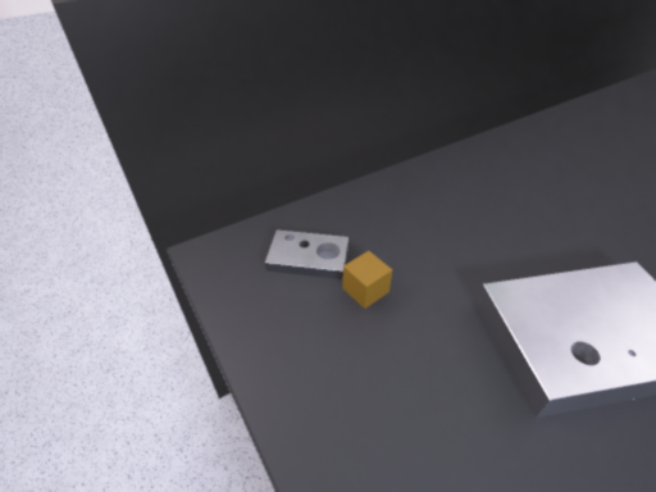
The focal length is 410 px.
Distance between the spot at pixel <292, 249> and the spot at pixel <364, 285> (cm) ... 10.2
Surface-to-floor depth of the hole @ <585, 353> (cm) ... 1.9
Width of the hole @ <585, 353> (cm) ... 2.3
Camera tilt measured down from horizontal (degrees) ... 45
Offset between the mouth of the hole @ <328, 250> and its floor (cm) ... 1.2
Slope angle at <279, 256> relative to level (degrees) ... 1
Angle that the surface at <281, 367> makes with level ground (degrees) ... 0
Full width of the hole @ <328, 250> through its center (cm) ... 2.6
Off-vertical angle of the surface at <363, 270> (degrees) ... 90
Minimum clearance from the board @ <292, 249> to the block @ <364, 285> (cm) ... 0.9
